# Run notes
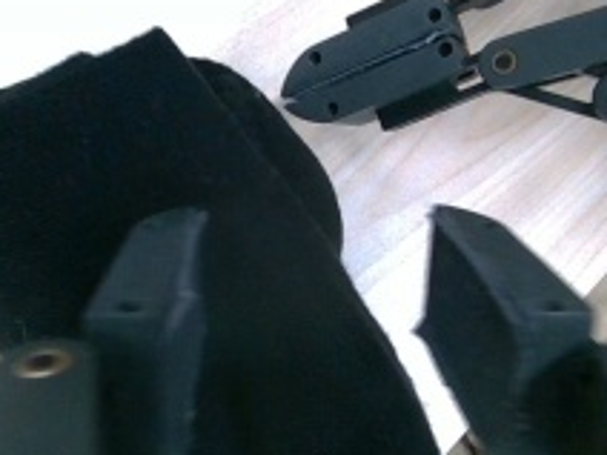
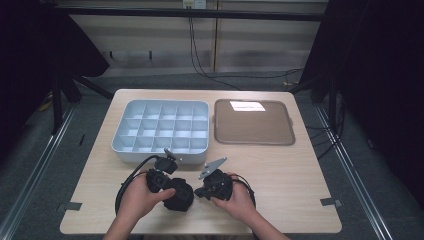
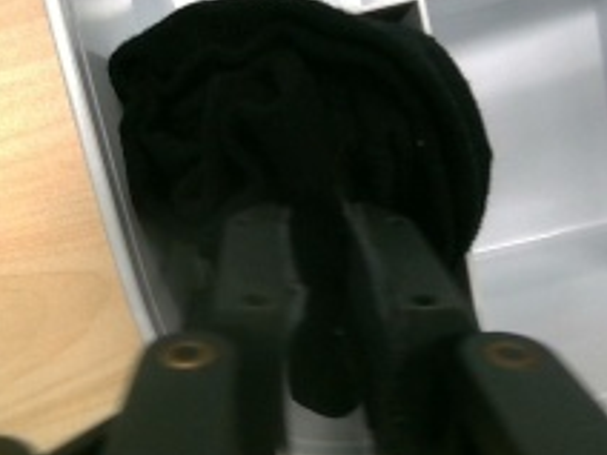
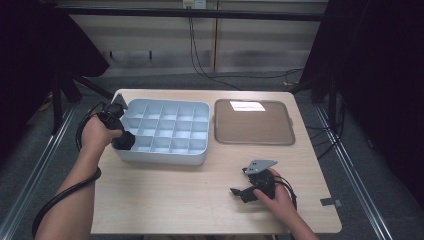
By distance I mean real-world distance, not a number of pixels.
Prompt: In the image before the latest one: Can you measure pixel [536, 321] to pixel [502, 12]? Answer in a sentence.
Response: They're about 3.3 in apart.

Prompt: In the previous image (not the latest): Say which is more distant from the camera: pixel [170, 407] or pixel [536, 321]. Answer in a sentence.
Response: Pixel [536, 321] sits farther back.

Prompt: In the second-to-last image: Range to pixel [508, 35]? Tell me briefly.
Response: About 6.8 in.

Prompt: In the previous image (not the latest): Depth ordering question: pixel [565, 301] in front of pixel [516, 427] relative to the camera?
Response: No

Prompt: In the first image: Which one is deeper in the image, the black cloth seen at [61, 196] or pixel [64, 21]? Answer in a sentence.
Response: Pixel [64, 21], it's more distant.

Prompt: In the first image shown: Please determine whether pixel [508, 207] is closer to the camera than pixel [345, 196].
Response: No

